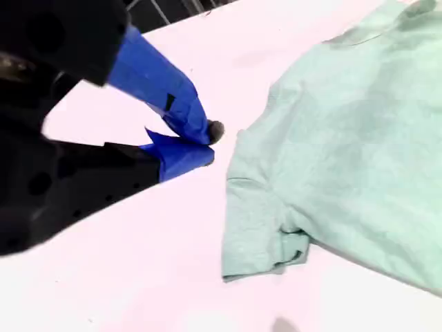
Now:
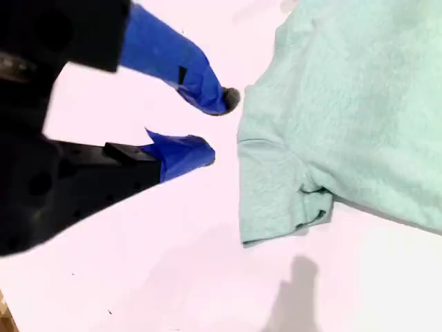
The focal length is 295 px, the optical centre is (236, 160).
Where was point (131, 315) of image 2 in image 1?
[106, 319]
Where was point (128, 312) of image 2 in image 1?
[103, 316]
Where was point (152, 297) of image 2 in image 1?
[129, 302]
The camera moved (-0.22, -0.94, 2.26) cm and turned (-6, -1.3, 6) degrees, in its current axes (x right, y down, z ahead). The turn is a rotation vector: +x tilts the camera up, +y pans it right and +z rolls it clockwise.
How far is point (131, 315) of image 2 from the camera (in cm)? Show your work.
In image 1: (106, 319)
Lens distortion: too large to triangulate
Depth by eye ≈ 23.5 cm
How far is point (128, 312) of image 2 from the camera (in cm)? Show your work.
In image 1: (103, 316)
Lens distortion: too large to triangulate
Depth by eye ≈ 24.0 cm
